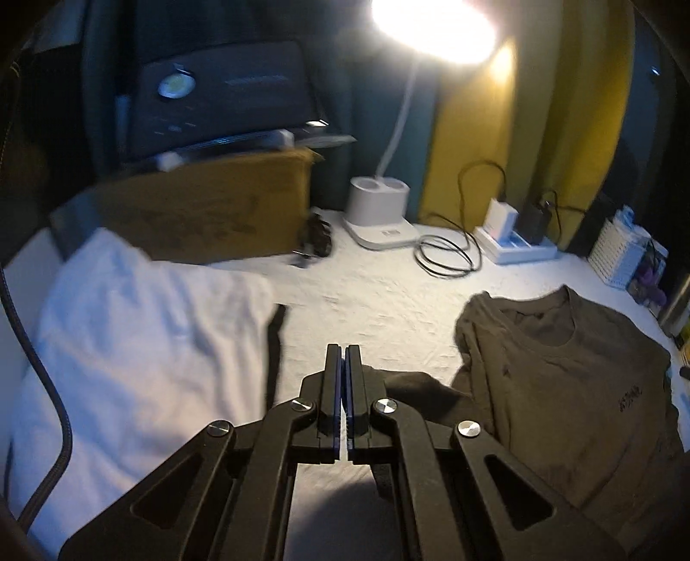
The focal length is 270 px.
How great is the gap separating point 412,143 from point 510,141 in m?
0.152

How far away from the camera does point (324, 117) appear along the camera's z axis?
0.280 meters

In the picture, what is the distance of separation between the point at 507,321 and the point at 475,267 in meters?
0.114

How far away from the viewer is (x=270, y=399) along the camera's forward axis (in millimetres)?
188

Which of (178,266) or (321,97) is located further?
(321,97)

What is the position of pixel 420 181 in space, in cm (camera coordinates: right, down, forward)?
(12.4, -16.6, 39.0)

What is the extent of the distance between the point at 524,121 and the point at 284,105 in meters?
0.352

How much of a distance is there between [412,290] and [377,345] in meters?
0.094

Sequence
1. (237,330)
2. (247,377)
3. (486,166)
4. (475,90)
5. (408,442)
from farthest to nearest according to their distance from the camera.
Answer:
1. (486,166)
2. (475,90)
3. (237,330)
4. (247,377)
5. (408,442)

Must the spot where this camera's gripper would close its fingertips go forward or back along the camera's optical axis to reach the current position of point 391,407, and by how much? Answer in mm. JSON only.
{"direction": "back", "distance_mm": 54}

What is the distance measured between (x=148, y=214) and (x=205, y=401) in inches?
8.64

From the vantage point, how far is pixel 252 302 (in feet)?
0.714

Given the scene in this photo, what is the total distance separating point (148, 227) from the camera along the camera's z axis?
0.245m

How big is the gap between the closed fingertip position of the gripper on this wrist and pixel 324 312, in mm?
138

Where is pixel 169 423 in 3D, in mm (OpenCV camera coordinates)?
(-116, 92, 132)

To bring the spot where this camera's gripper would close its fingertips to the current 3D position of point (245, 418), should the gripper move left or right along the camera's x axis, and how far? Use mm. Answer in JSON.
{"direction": "left", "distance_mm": 67}

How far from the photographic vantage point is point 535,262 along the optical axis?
38.7 cm

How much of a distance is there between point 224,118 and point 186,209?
0.375 ft

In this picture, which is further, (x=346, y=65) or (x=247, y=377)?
(x=346, y=65)

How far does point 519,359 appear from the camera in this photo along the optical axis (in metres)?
0.221

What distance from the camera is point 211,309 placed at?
21.0cm

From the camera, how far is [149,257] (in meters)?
0.268

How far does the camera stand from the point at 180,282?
0.212 metres

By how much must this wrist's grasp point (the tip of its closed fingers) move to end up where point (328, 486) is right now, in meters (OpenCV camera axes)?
(-0.010, 0.102, 0.013)

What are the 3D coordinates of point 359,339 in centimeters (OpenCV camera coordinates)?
(1.6, 5.0, 24.6)

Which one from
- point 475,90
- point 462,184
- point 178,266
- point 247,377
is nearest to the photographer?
point 247,377
